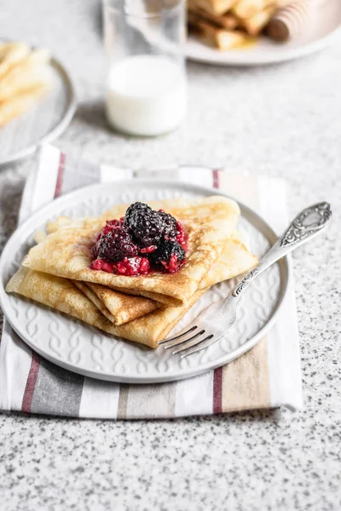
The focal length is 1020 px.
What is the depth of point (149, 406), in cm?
61.3
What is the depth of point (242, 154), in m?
0.871
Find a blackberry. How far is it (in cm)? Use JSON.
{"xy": [114, 244], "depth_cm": 65.2}
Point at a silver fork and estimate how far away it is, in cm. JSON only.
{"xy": [228, 306], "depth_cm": 65.7}
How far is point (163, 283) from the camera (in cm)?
63.4
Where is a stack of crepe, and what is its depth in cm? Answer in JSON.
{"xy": [134, 293], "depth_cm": 64.3}
